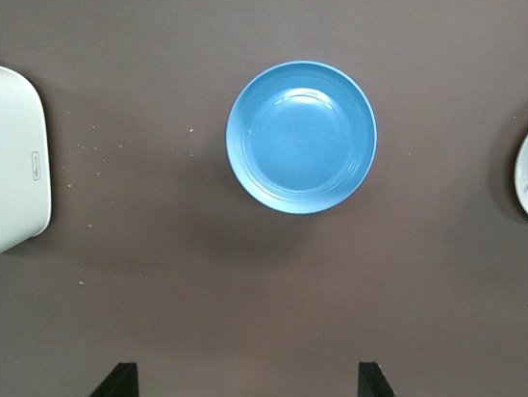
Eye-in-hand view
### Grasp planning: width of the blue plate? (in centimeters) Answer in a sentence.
The width across the blue plate works out to 19.7 centimetres.

